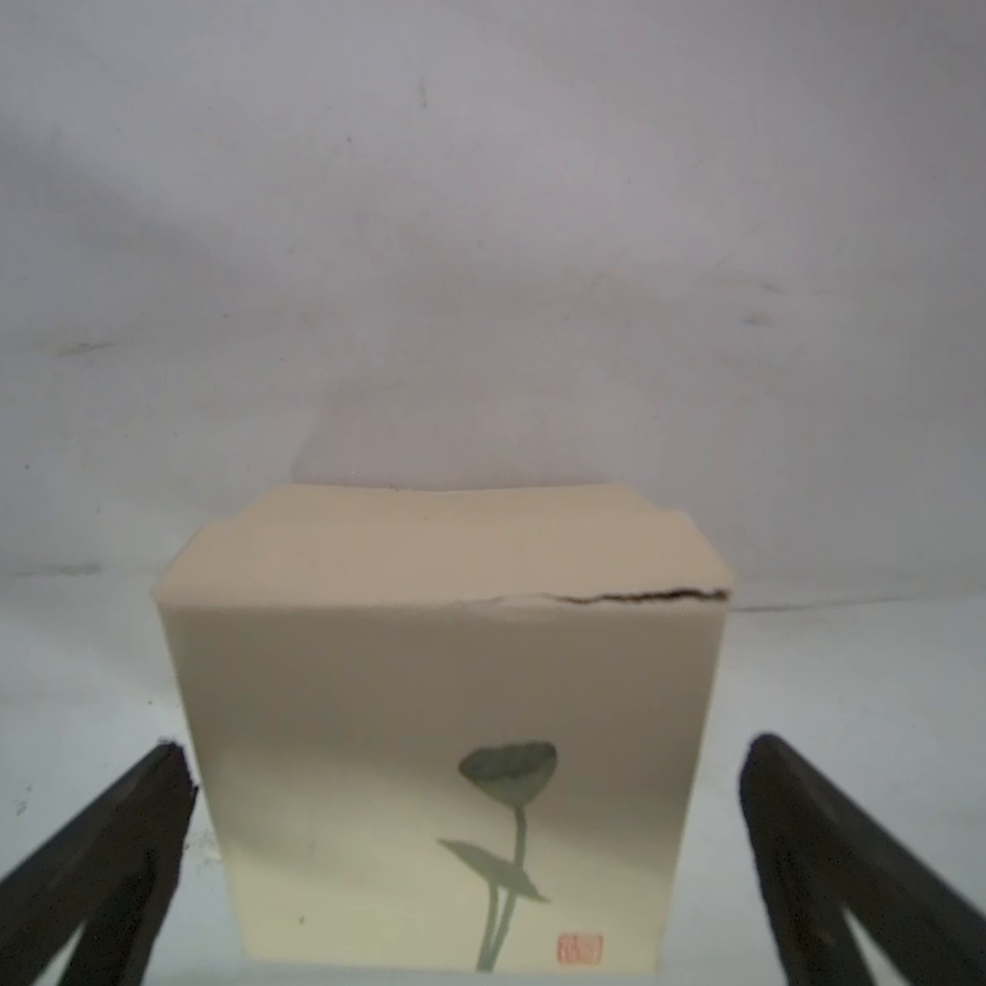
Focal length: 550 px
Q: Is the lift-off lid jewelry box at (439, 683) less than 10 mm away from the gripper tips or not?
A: Nope
